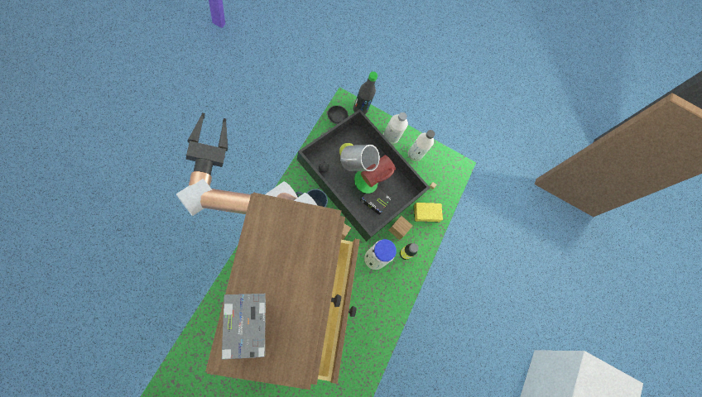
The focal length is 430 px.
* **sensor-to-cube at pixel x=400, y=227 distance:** 1.53 m
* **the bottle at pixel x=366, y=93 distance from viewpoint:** 1.57 m
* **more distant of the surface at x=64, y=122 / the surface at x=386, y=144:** the surface at x=64, y=122
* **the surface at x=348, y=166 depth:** 1.52 m
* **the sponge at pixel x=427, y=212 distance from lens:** 1.59 m
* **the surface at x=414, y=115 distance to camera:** 2.71 m
